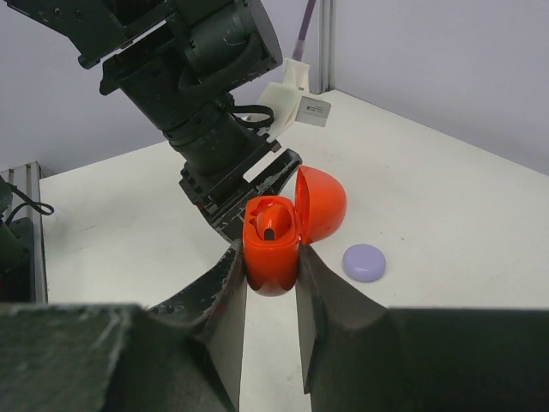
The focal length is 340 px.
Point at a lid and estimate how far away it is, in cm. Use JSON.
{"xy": [321, 197], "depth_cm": 11.2}
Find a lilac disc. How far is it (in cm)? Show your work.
Location: (364, 263)
Opposite edges: (343, 263), (385, 263)
Span in pixels = 385 - 343 = 42 px
Real span ≈ 4.7 cm
Distance from the camera = focal length · real span / span in pixels = 340 · 4.7 / 42 = 38.0 cm
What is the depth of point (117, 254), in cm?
44.3
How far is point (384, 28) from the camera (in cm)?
70.4
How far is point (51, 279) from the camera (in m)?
0.41
